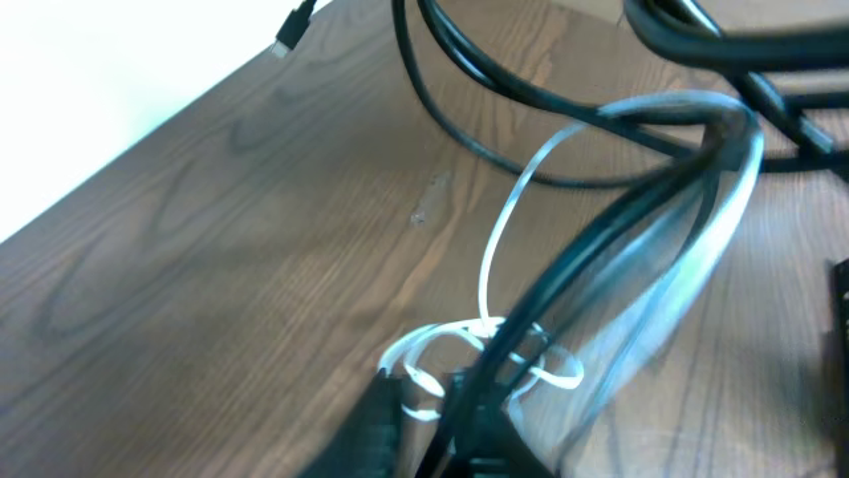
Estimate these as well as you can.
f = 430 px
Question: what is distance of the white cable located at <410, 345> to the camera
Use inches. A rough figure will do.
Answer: 15

